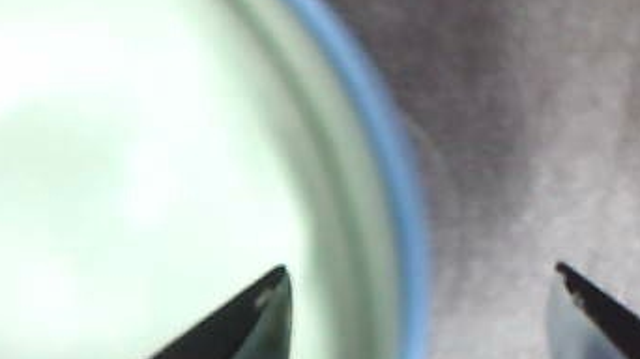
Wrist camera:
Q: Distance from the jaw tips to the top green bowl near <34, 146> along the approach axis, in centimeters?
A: 4.2 centimeters.
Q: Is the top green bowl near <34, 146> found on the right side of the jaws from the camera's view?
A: Nope.
